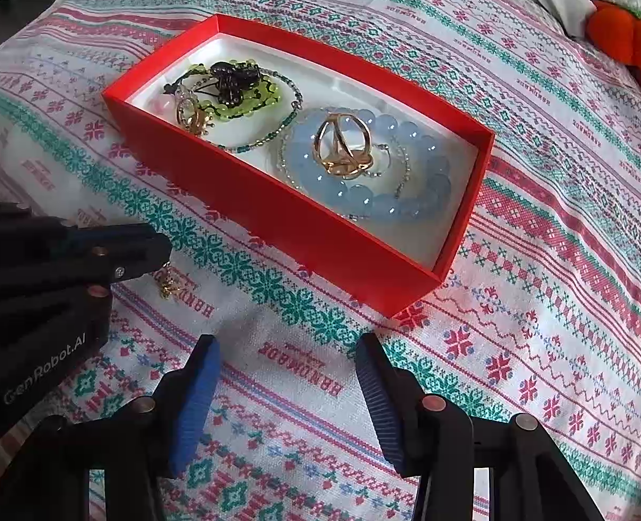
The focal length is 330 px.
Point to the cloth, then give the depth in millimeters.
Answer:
[552, 309], 159 millimeters

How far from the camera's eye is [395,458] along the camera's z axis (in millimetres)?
72

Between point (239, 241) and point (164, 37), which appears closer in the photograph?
point (239, 241)

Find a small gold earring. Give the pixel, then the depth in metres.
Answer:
[167, 282], 0.147 metres

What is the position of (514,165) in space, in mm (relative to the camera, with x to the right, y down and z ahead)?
(135, -65, 191)

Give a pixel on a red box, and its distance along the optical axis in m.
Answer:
[287, 219], 0.127 m

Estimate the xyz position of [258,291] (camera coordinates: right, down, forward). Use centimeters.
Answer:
(-2.9, 1.4, 15.0)

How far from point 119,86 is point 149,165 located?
51mm

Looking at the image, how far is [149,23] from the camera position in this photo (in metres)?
0.21

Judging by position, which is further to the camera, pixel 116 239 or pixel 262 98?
pixel 262 98

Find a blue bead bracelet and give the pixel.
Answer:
(372, 182)

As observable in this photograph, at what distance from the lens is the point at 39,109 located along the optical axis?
0.16 m

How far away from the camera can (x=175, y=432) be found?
66mm

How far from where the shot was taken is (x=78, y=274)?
3.16 inches

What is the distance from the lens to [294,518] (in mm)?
107

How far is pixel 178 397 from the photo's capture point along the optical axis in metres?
0.08

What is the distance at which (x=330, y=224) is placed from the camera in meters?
0.11

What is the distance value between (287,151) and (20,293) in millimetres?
116

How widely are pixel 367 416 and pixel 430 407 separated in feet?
0.21

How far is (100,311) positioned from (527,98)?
338 millimetres
